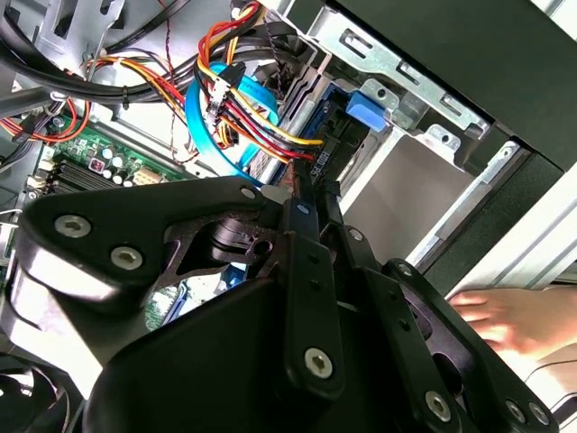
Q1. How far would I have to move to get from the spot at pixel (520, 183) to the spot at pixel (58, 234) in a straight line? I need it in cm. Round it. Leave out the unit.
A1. 17

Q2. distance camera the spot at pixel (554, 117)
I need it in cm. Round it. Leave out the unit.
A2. 14

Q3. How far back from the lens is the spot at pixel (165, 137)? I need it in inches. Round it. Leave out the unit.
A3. 12

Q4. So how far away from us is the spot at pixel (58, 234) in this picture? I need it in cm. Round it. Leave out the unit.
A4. 7

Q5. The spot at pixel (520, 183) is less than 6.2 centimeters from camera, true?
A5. no

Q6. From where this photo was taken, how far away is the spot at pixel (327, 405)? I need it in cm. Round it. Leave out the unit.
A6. 6

